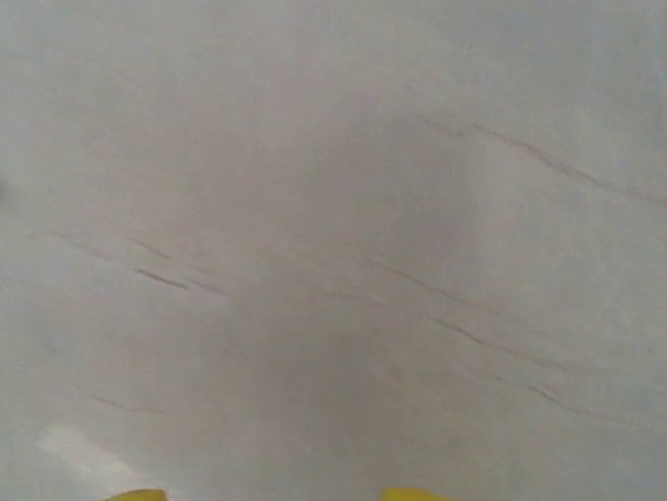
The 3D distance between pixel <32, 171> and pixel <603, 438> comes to 11 cm.
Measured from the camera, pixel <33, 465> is 12 cm away.
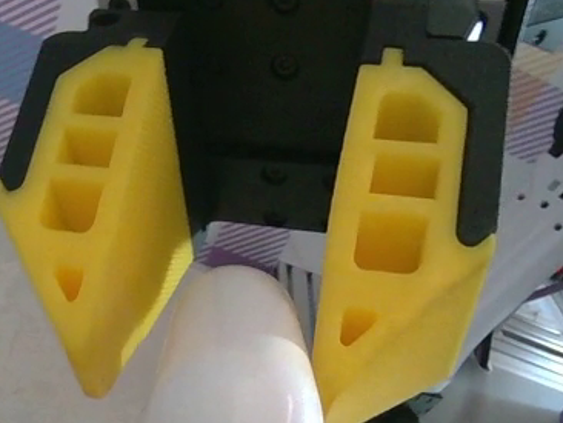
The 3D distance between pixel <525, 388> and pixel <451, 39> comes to 81 cm.
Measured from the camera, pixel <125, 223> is 10 cm away.
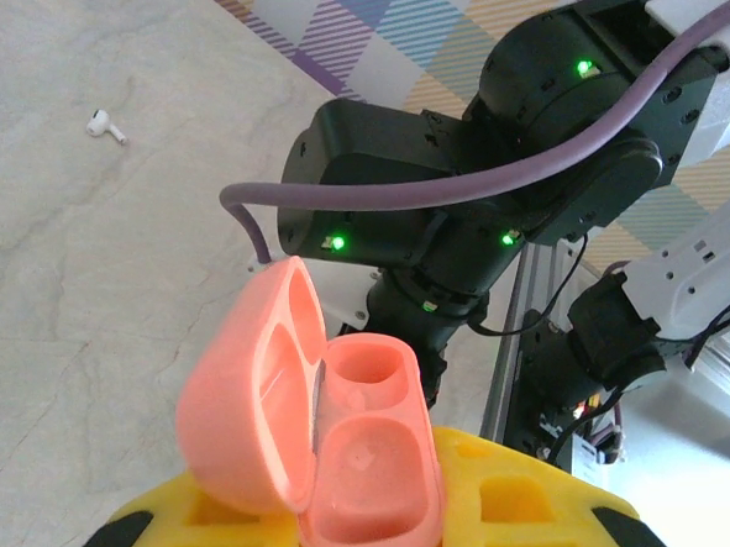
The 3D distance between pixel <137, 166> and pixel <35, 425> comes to 23 cm.
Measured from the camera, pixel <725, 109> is 18 cm away.
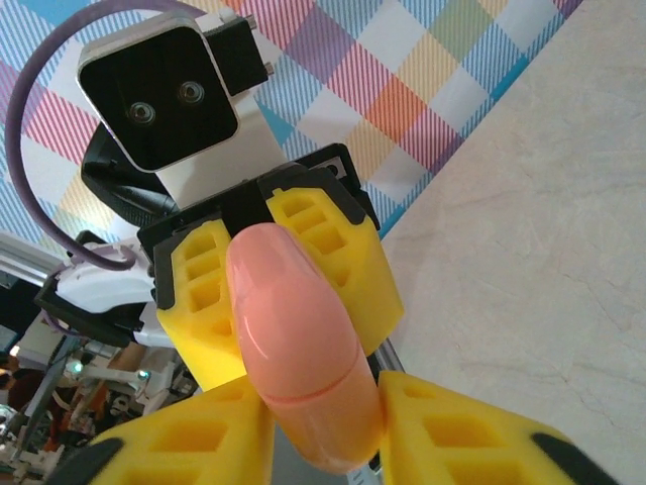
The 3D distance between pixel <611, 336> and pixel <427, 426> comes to 39 cm.
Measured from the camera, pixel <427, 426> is 7 cm away.
